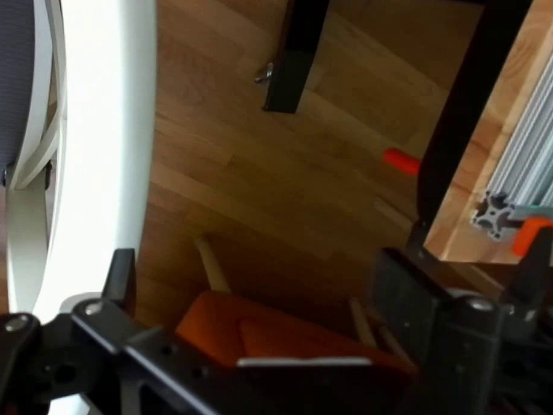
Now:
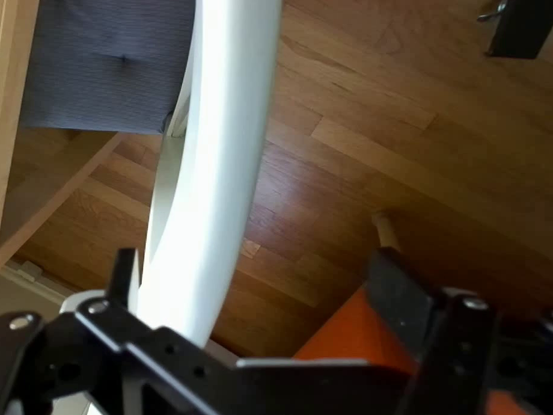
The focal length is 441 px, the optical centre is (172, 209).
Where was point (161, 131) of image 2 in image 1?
[2, 183]
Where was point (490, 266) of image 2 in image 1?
[284, 272]
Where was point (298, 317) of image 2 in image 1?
hidden
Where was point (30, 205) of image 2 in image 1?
out of view
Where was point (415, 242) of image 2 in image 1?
[229, 259]
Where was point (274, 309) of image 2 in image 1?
hidden
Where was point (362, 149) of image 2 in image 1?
[180, 184]
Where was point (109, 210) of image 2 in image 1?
out of view
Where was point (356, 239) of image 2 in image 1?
[182, 262]
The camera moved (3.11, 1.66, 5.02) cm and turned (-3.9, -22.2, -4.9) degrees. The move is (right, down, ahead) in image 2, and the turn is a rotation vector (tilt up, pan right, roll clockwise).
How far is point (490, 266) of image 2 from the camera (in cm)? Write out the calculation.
In image 1: (284, 272)
Lens distortion: small
Without the rotation = (284, 272) rotated by (3.9, 22.2, 4.9) degrees = (489, 270)
Disparity in y = 270 - 266 = 4 px, too small to triangulate
Depth by eye: about 110.4 cm
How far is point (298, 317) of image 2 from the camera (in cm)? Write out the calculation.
In image 1: hidden, so can't triangulate
Depth by eye: about 137.1 cm
